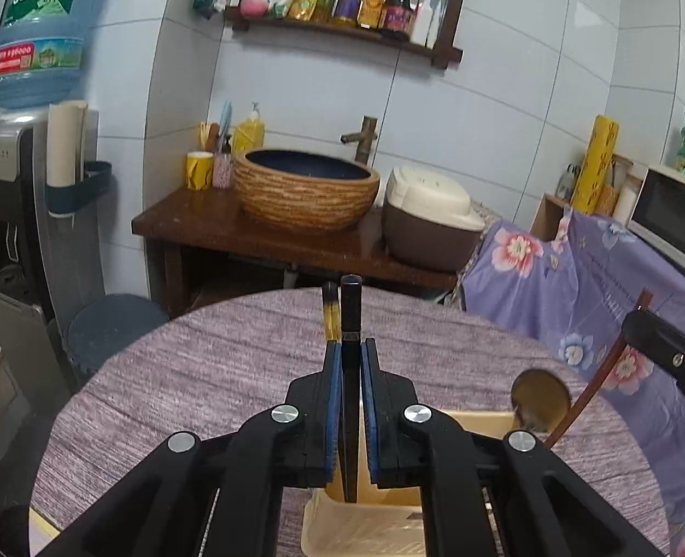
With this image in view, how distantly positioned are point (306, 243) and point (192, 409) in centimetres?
48.3

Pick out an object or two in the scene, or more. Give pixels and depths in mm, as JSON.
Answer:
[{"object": "rice cooker", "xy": [430, 220], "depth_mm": 658}, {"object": "beige utensil holder", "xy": [367, 532], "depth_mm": 157}, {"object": "dark-tipped chopstick", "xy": [330, 307], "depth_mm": 172}, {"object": "woven basin", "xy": [305, 190], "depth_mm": 685}, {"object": "spoon", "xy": [540, 398], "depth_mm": 171}]

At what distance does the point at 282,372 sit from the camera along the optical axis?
0.399 m

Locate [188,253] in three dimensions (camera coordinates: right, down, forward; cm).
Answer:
(-39.1, -6.2, 79.0)

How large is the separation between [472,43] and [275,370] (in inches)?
44.57

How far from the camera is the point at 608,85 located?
0.868m

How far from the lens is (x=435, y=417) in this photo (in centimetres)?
7.5

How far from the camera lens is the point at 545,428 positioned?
167mm

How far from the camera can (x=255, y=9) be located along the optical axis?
28.87 inches

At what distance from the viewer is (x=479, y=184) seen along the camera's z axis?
3.645 feet

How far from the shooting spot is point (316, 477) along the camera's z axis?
6.5 centimetres

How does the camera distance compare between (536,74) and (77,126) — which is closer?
(77,126)

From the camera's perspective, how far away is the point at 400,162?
1.076 m

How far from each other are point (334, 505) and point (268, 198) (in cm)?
66.3

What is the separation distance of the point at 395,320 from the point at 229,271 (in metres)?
0.688

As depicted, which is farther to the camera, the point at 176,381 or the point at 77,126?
the point at 77,126

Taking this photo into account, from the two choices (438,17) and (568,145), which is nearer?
(438,17)

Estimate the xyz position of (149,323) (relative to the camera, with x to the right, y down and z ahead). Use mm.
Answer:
(-497, 120, 758)
